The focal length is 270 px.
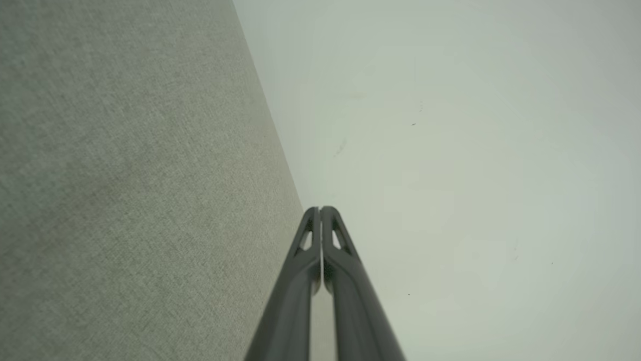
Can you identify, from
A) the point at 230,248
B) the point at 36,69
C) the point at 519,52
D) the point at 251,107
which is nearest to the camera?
the point at 36,69

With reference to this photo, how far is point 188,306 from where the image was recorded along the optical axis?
16.5cm

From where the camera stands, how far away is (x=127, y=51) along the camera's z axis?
0.474ft

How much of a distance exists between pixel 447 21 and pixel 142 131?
0.477m

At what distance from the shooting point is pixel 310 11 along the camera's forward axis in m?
0.468

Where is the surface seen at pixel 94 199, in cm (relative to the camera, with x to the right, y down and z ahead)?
(-10.5, 0.9, 11.9)

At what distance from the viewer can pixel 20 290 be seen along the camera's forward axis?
0.091 meters

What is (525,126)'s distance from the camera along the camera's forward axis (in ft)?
1.555

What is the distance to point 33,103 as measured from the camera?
9.9cm

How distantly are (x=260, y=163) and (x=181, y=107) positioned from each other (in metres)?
0.117

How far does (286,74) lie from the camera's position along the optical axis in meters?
0.536

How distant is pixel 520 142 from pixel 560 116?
7.2 cm

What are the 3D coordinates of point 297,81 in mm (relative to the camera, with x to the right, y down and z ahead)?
(-47, -203, 540)

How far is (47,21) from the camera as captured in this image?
0.106 meters

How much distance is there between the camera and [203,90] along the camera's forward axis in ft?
0.681

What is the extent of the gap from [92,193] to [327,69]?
46.8 centimetres

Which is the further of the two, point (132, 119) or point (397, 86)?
point (397, 86)

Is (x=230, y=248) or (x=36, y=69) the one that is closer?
(x=36, y=69)

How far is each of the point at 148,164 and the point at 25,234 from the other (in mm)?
65

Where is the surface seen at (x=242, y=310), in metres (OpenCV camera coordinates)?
(-0.064, 0.107, 0.217)

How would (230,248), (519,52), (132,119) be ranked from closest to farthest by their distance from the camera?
(132,119)
(230,248)
(519,52)

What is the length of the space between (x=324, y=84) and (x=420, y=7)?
8.18 inches
